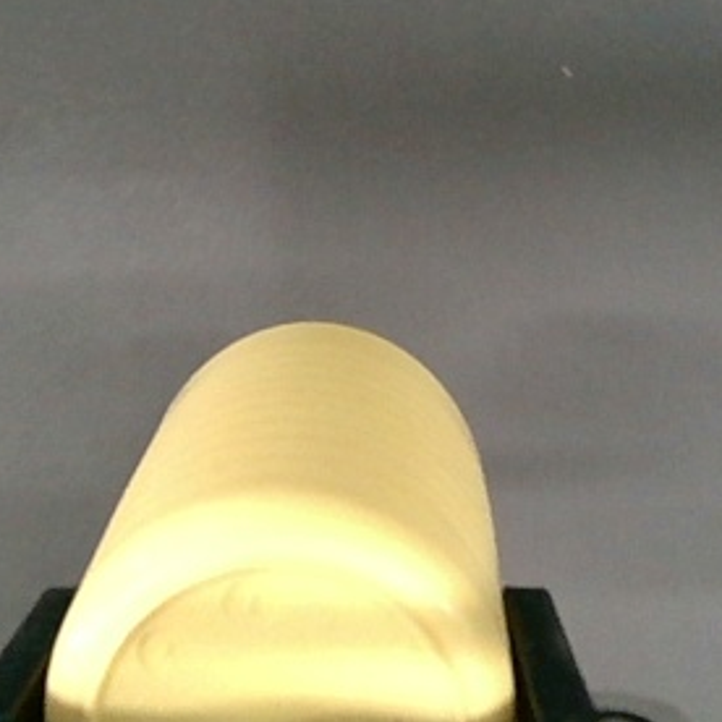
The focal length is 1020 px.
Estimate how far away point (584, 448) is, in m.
0.304
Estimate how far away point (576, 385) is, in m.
0.301
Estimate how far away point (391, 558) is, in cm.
12.6
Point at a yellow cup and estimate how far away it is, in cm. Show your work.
Position in the image: (278, 694)
Opposite edges: (66, 619), (503, 619)
Span in pixels = 503 - 66 = 437 px
Physical span ≈ 5.6 cm
Distance = focal length × physical span / span in pixels = 1020 × 5.6 / 437 = 13.1 cm
